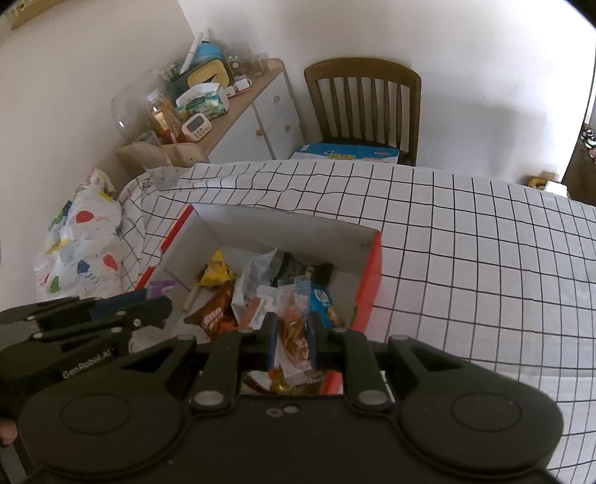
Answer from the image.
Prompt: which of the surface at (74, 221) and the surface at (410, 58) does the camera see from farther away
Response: The surface at (410, 58).

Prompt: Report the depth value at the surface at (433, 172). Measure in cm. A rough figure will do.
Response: 43 cm.

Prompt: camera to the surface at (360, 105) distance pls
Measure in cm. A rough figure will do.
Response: 91 cm.

